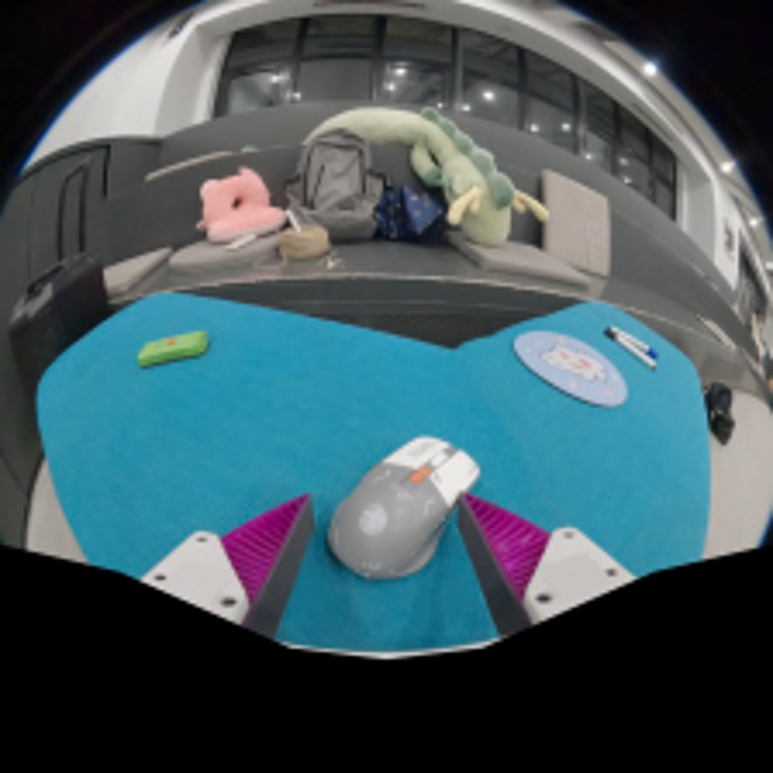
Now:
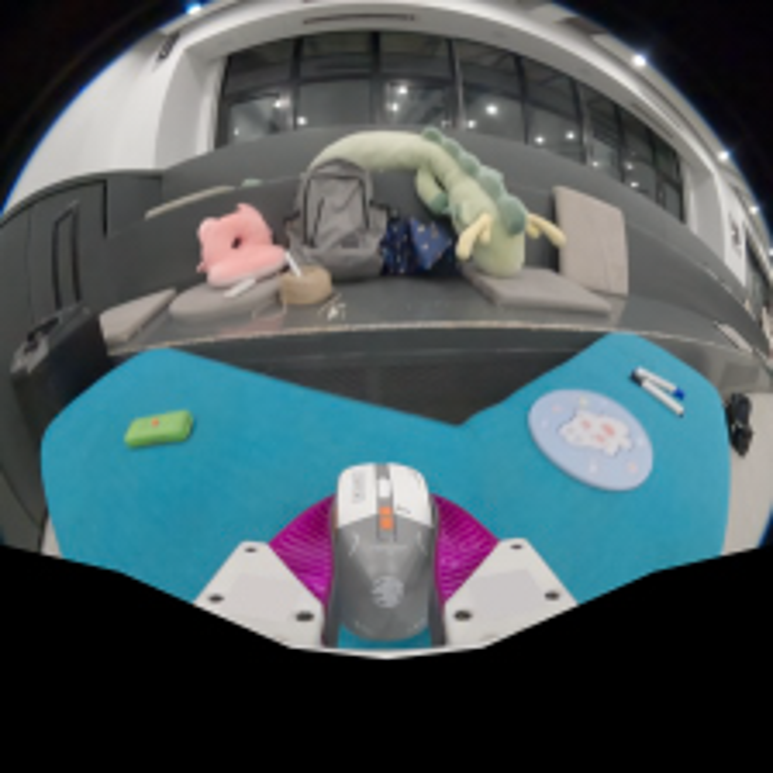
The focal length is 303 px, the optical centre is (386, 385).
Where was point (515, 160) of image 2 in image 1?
[507, 144]
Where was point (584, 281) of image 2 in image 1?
[566, 258]
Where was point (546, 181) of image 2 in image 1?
[537, 165]
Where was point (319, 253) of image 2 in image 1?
[317, 214]
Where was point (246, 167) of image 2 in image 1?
[245, 136]
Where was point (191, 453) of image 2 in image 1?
[208, 365]
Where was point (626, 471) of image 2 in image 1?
[603, 393]
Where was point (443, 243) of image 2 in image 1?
[434, 212]
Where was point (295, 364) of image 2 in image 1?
[295, 307]
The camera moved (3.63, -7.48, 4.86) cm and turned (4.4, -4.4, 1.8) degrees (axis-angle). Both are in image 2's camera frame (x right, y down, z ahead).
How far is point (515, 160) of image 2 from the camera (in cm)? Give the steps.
In image 1: (507, 144)
Lens distortion: too large to triangulate
Depth ≈ 120.5 cm
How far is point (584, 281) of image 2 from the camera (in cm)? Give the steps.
In image 1: (566, 258)
Lens distortion: too large to triangulate
Depth ≈ 105.6 cm
